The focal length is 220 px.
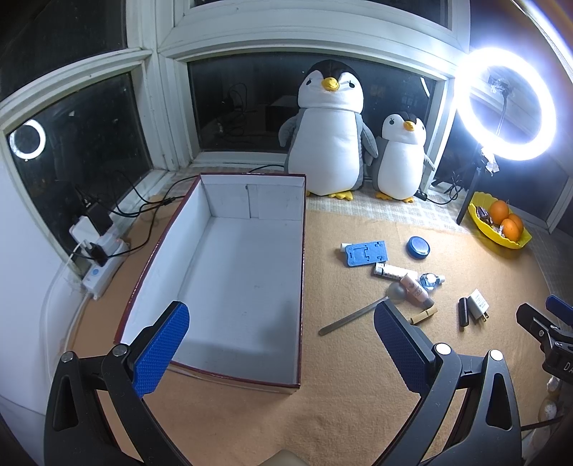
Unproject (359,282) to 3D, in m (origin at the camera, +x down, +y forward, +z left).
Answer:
(0.068, 0.332, -0.122)

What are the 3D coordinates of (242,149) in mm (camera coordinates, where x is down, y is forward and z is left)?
(-260, 594, 115)

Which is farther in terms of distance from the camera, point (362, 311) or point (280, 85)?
point (280, 85)

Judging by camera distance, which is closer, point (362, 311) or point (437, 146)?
point (362, 311)

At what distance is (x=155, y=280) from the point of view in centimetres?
24.2

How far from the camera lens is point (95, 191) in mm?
347

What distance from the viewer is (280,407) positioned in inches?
8.23

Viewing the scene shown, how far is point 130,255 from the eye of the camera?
363mm

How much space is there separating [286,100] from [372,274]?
443 mm

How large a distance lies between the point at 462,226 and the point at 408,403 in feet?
1.494

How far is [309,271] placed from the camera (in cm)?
34.9

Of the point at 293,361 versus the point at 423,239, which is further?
the point at 423,239

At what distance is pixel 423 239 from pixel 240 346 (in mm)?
383

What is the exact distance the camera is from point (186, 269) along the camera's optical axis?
33.7cm

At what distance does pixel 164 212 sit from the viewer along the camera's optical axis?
451mm

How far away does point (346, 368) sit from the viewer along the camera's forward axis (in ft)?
0.795

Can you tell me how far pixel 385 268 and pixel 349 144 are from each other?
0.248 meters

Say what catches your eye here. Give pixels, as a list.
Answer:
- red box [301,251]
